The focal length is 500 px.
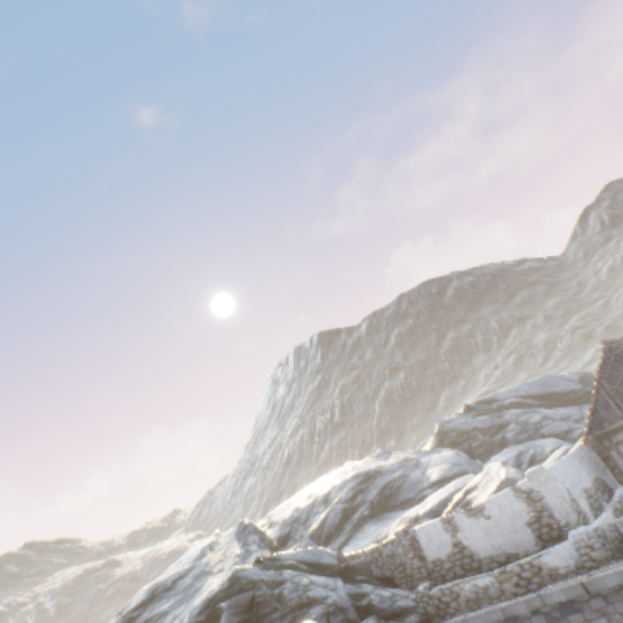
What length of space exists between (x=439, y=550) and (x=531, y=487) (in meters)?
4.58

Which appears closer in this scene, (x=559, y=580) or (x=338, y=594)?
(x=559, y=580)

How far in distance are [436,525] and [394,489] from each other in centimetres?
1260

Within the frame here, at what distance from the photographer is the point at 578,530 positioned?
1815cm

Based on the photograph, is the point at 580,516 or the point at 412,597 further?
the point at 412,597

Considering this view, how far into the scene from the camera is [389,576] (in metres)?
23.1

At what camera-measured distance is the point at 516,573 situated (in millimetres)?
19002

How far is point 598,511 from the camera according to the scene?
67.2 ft

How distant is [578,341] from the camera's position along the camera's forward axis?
84.6 metres

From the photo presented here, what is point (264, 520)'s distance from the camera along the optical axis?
37.5 metres

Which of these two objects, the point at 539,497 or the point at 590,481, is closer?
the point at 539,497

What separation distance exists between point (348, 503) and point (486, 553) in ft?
42.7

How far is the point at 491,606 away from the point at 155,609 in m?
16.7

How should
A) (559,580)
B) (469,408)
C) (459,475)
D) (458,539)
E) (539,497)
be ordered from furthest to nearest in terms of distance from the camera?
(469,408)
(459,475)
(458,539)
(539,497)
(559,580)

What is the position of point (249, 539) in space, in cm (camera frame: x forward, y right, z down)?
(2848, -371, 1257)

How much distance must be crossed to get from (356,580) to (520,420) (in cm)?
2241

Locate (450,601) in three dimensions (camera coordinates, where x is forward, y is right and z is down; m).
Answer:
(20.14, 4.94, 10.71)

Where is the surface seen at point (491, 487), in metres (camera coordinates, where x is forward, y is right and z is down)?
(25.21, 8.14, 8.15)

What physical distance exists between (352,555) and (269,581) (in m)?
5.17

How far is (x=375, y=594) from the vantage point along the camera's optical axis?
21389 mm

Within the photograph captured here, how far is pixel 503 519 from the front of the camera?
20152 mm

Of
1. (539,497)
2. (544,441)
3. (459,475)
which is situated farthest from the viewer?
(544,441)

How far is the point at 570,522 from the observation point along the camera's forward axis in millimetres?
19028
